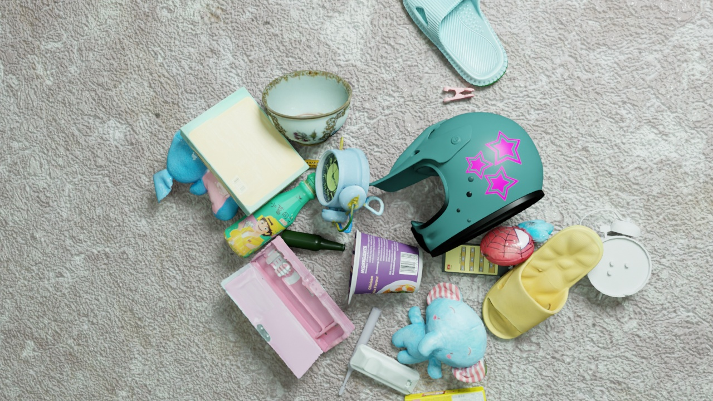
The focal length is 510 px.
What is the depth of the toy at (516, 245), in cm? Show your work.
Opposite edges: (479, 245), (553, 230)
Real size ≈ 13.1 cm
Size in the image = √((553 − 479)² + (245 − 230)²) = 76 px
Distance from the camera = focal length × real size / size in the image = 510 × 13.1 / 76 = 87.9 cm
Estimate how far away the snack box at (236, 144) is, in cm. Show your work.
Opposite edges: (210, 108), (279, 193)
Real size ≈ 19.9 cm
Size in the image = √((279 − 210)² + (193 − 108)²) = 109 px
Distance from the camera = focal length × real size / size in the image = 510 × 19.9 / 109 = 93.1 cm
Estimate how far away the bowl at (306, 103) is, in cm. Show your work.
Opposite edges: (261, 102), (350, 102)
Real size ≈ 16.3 cm
Size in the image = 350 − 261 = 89 px
Distance from the camera = focal length × real size / size in the image = 510 × 16.3 / 89 = 93.4 cm
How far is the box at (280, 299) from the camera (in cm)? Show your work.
Opposite edges: (250, 260), (326, 352)
Real size ≈ 22.0 cm
Size in the image = √((326 − 250)² + (352 − 260)²) = 119 px
Distance from the camera = focal length × real size / size in the image = 510 × 22.0 / 119 = 94.3 cm
